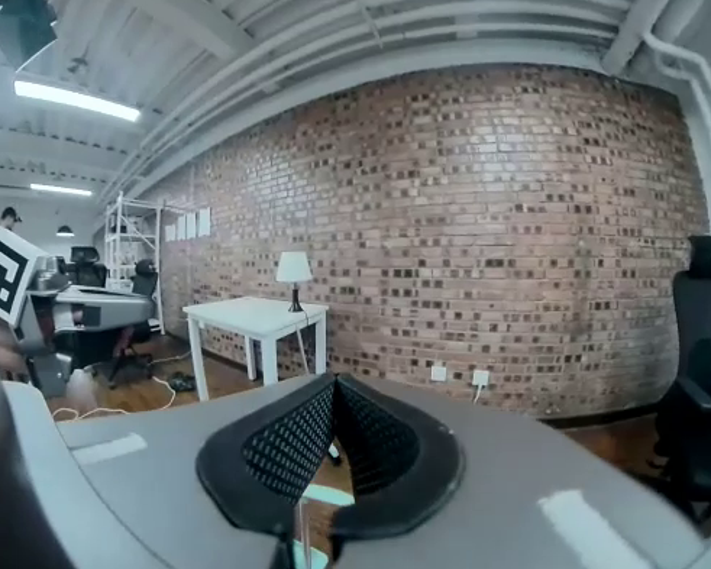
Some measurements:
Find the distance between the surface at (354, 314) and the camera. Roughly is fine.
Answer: roughly 1.4 metres
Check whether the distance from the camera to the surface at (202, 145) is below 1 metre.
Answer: nope
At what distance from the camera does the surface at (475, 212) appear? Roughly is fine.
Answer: roughly 1.1 metres
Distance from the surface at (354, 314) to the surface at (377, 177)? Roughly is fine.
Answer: roughly 0.9 metres
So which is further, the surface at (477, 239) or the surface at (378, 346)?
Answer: the surface at (378, 346)
